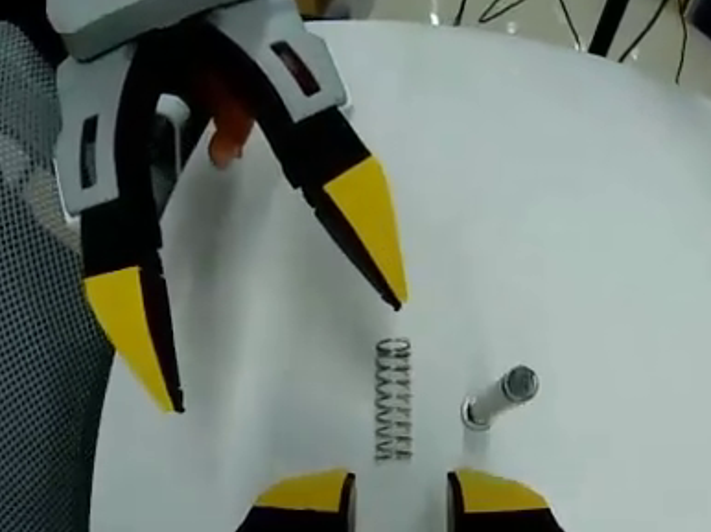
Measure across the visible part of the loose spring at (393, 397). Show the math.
Actual span ≈ 5.4 cm
Edges: (393, 339), (393, 459)
Span in pixels = 459 - 339 = 120 px
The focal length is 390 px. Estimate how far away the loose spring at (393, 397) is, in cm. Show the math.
Distance from the camera = focal length × actual span / span in pixels = 390 × 5.4 / 120 = 17.6 cm
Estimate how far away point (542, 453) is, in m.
0.156
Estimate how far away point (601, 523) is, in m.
0.140
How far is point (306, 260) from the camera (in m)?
0.195
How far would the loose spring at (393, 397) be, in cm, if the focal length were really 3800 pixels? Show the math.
Distance from the camera = focal length × actual span / span in pixels = 3800 × 5.4 / 120 = 171.0 cm
